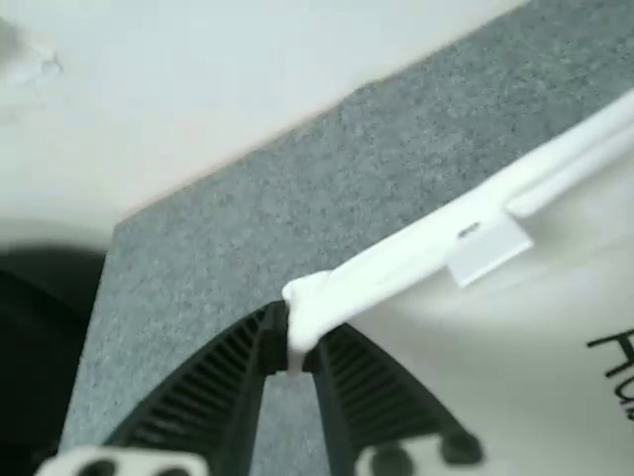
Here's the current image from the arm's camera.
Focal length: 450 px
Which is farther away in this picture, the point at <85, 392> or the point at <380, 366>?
point at <85, 392>
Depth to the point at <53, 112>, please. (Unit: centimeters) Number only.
45.7
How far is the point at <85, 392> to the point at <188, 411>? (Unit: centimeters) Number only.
41.7
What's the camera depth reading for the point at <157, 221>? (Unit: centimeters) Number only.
52.6
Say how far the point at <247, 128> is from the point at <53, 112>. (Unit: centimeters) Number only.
19.5
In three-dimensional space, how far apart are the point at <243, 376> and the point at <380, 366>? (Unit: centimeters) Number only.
3.2
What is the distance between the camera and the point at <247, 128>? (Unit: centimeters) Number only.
48.4
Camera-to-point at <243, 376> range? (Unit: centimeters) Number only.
10.2
